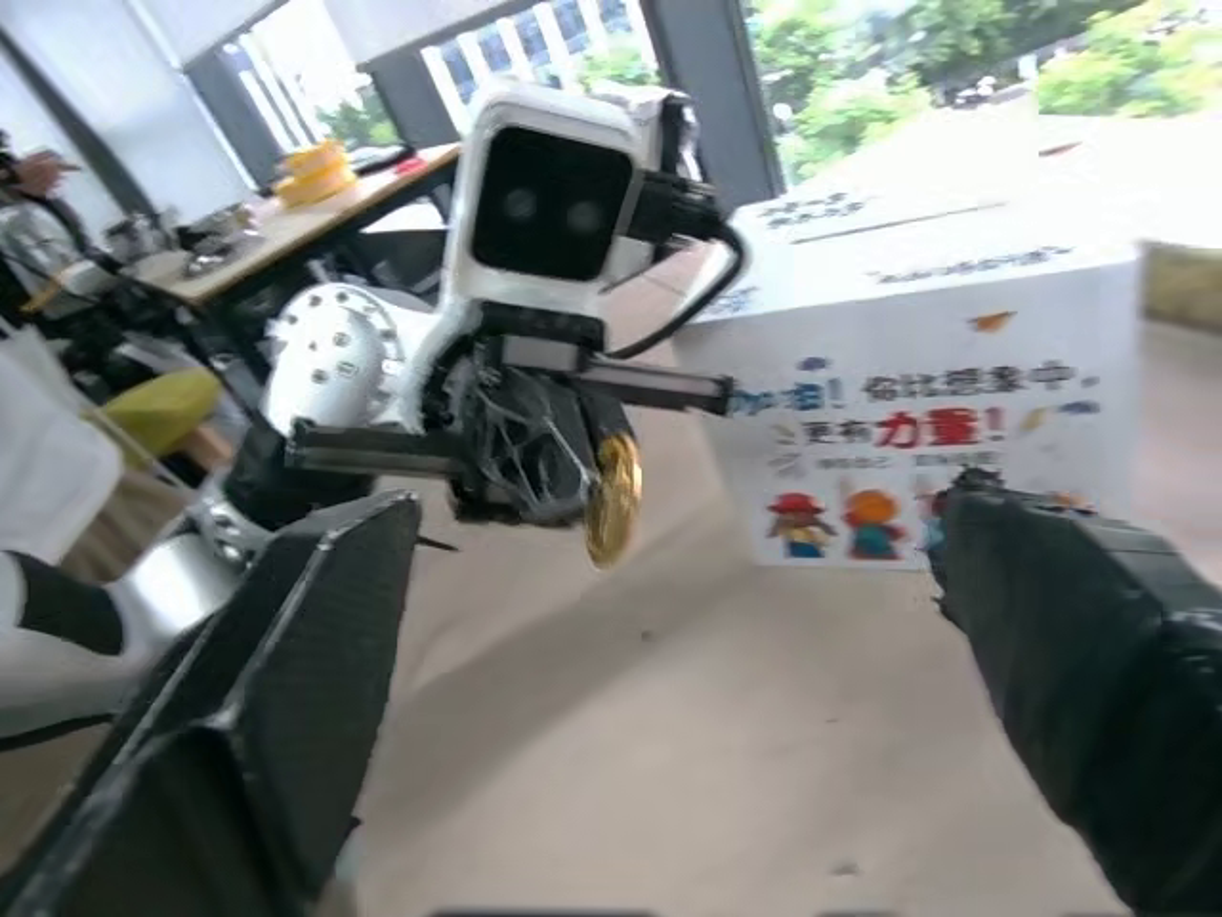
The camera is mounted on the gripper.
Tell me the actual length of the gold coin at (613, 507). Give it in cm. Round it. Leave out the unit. 4
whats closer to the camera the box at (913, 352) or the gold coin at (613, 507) gold coin
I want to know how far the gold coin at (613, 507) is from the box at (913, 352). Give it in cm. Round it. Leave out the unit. 14
